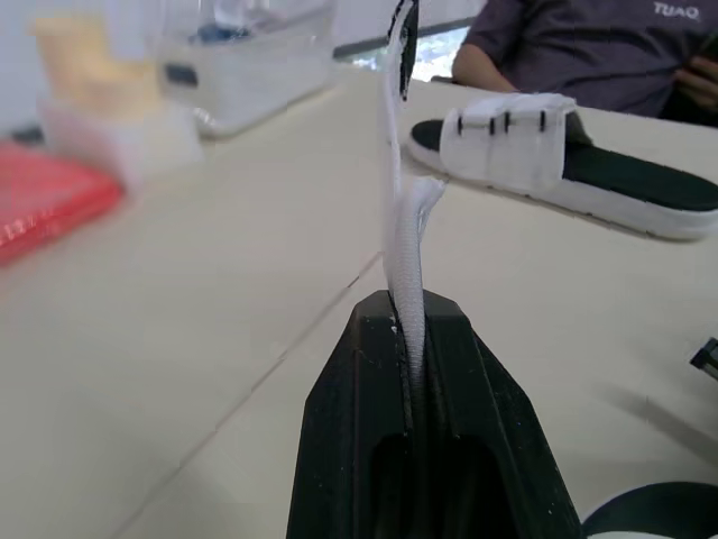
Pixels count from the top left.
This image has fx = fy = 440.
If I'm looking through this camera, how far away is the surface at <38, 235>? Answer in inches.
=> 12.8 in
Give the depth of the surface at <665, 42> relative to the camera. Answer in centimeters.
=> 84.5 cm
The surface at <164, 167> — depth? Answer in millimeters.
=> 408 mm
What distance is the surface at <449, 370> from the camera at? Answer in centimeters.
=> 6.3 cm
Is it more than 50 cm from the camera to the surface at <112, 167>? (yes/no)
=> no
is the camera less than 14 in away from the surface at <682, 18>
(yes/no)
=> no
